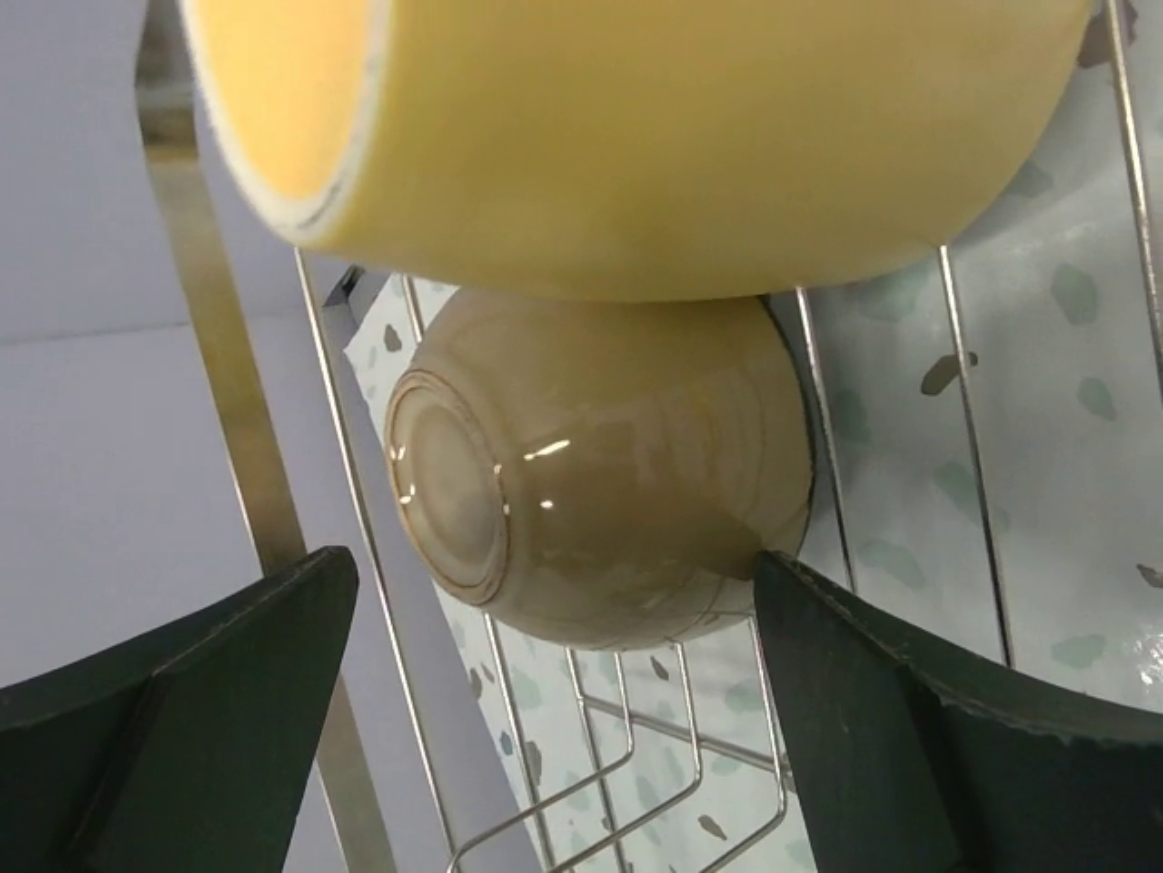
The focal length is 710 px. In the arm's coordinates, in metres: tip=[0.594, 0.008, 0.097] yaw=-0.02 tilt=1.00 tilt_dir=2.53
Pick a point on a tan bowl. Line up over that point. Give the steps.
Tan bowl: at (600, 462)
Spot straight below the gripper: (553, 559)
Gap right in the image ≈ 0.012 m
Gap up in the image ≈ 0.024 m
Image right, in the arm's axes = (cos(yaw), sin(yaw)) = (cos(-0.02), sin(-0.02)) = (1.000, -0.020)
Image up, in the arm's axes = (-sin(yaw), cos(yaw)) = (0.020, 1.000)
Move = gap right × image right + gap up × image up = 0.012 × (1.000, -0.020) + 0.024 × (0.020, 1.000) = (0.012, 0.024) m
Target = tip + move = (0.594, 0.008) + (0.012, 0.024) = (0.606, 0.032) m
Length of the move = √(0.012² + 0.024²) = 0.027 m
Lined up before the move (within 0.02 m)? 0.027 ≥ 0.02, so no
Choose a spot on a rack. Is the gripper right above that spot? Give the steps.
Rack: at (215, 313)
Spot straight below the gripper: (553, 559)
Gap right in the image ≈ -0.106 m
Gap up in the image ≈ 0.039 m
Image right, in the arm's axes = (cos(yaw), sin(yaw)) = (cos(-0.02), sin(-0.02)) = (1.000, -0.020)
Image up, in the arm's axes = (-sin(yaw), cos(yaw)) = (0.020, 1.000)
Move = gap right × image right + gap up × image up = -0.106 × (1.000, -0.020) + 0.039 × (0.020, 1.000) = (-0.105, 0.041) m
Target = tip + move = (0.594, 0.008) + (-0.105, 0.041) = (0.489, 0.049) m
Length of the move = √((-0.105)² + 0.041²) = 0.113 m
Lined up (within 0.02 m)? 0.113 ≥ 0.02, so no
